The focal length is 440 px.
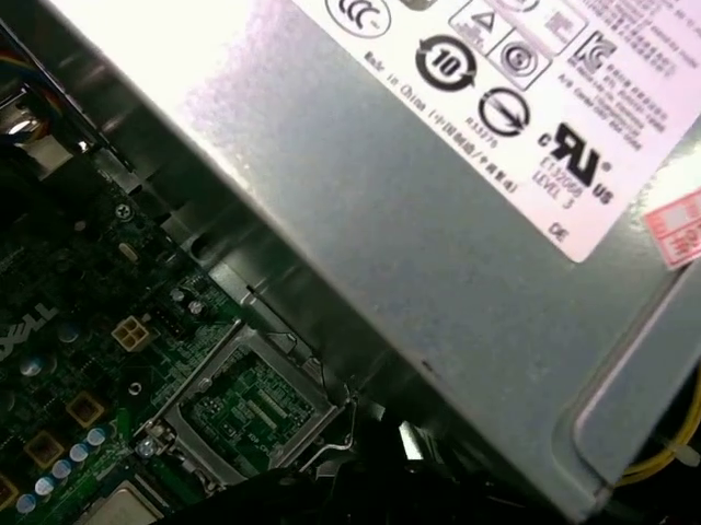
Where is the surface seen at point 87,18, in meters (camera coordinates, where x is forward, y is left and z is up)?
(0.043, 0.026, 0.025)

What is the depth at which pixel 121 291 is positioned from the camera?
17.2cm

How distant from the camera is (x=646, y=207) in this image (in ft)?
0.155

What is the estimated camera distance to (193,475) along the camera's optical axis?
0.162 metres

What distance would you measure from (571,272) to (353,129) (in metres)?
0.027

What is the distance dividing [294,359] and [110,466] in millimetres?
77

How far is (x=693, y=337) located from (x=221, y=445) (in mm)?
161

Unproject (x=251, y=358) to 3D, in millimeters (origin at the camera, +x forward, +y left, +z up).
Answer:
(175, 39, -36)

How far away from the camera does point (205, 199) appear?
0.063m

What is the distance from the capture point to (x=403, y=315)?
0.041 m

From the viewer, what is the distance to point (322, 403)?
175 millimetres

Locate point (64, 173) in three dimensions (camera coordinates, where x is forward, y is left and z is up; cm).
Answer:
(15.6, 10.3, 3.5)

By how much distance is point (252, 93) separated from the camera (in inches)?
1.71

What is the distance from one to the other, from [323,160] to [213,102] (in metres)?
0.012

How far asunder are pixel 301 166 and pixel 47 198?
149 mm

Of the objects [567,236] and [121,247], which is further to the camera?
[121,247]

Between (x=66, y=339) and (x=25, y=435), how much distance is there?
3.7cm

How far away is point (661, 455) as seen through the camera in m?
0.125

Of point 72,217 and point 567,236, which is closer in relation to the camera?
point 567,236

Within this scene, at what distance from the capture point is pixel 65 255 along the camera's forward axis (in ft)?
0.563

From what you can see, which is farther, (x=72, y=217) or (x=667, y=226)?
(x=72, y=217)
